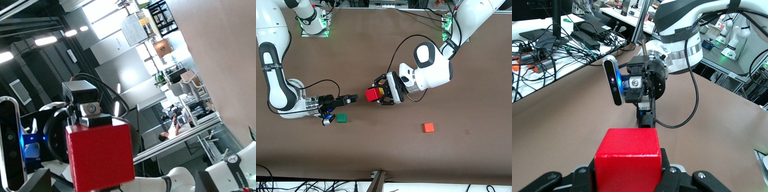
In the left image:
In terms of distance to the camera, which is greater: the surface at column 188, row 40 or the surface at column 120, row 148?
The surface at column 188, row 40.
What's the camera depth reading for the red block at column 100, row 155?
About 24.9 centimeters.
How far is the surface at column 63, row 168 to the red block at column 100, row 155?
About 14.4 centimeters.
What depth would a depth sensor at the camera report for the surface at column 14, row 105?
About 34.0 centimeters.
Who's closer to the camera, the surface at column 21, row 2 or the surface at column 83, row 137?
The surface at column 83, row 137.
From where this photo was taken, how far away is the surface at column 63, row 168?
About 36.7 centimeters.
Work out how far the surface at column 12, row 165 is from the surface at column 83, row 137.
About 14.4 centimeters.
